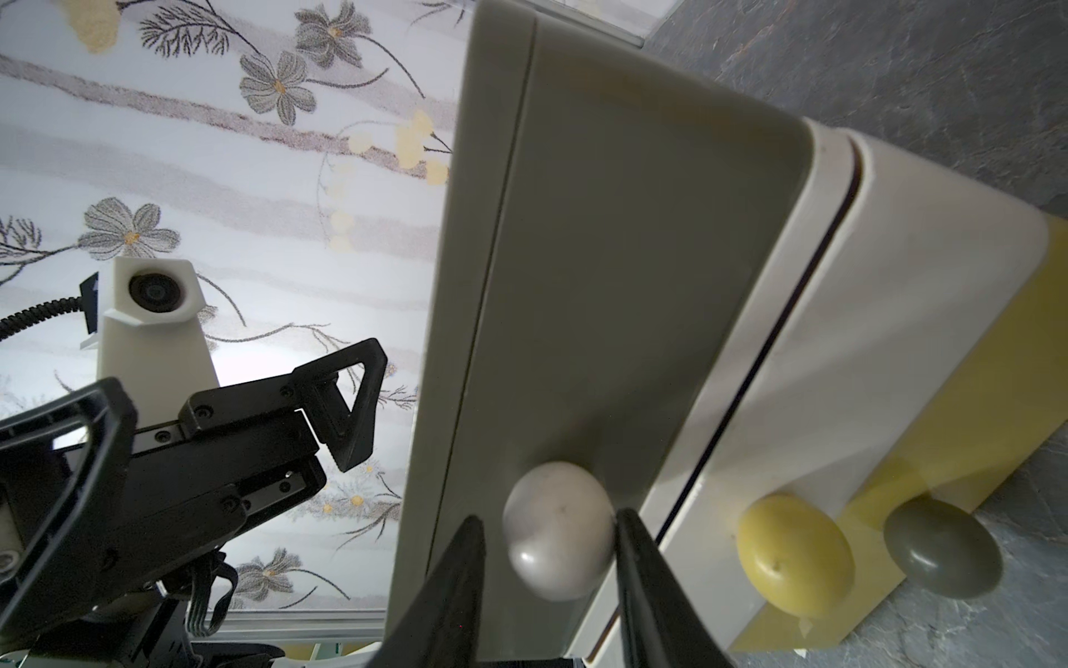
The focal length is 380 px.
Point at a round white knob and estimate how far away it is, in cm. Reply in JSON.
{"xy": [557, 538], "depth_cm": 8.1}
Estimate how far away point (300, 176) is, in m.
0.568
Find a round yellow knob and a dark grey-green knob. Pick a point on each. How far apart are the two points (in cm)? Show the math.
Round yellow knob: pixel (794, 558), depth ~ 10.7 cm
Dark grey-green knob: pixel (941, 546), depth ~ 12.5 cm
Difference across the image ~ 6.1 cm
Depth difference = 12.5 - 10.7 = 1.8 cm
Total distance = sqrt(difference across the image**2 + depth difference**2) = sqrt(6.1**2 + 1.8**2) = 6.4 cm
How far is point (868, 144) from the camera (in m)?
0.078
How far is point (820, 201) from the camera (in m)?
0.078
